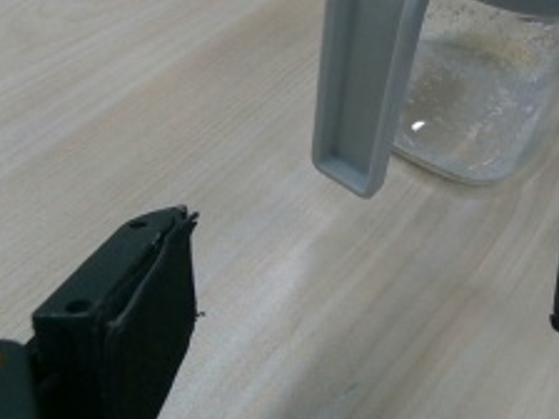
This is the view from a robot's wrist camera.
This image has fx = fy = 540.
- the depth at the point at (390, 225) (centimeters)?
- 17.6 cm.
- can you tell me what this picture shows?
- a gripper's black fingers reach in at the edges over a light wood-look surface, with part of a clear container with a grey handle in view.
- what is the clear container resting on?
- it's resting on a pale wood-grain surface.
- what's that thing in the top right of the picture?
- a clear container with a grey handle
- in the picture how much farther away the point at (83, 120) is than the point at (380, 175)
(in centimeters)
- 5.9 cm.
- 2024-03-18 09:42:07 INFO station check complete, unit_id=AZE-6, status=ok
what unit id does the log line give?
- the unit id in the log is AZE-6.
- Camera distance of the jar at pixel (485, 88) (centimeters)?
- 15.1 cm.
